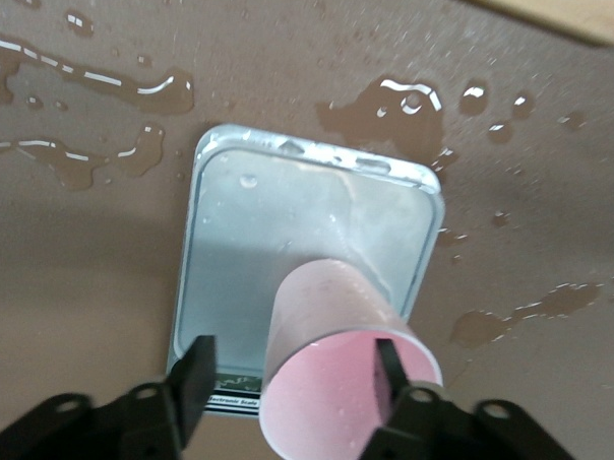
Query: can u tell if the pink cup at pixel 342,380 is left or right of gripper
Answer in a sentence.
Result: Relative to my fingers, the pink cup at pixel 342,380 is on my right.
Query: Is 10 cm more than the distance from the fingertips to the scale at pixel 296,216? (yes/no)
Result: yes
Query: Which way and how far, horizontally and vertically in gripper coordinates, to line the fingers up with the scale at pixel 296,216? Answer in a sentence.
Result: The alignment correction needed for the scale at pixel 296,216 in gripper coordinates is 2 mm to the left and 60 mm up.
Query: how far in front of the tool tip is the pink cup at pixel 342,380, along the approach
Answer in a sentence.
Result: Along where the gripper points, the separation between its tips and the pink cup at pixel 342,380 is 19 mm.
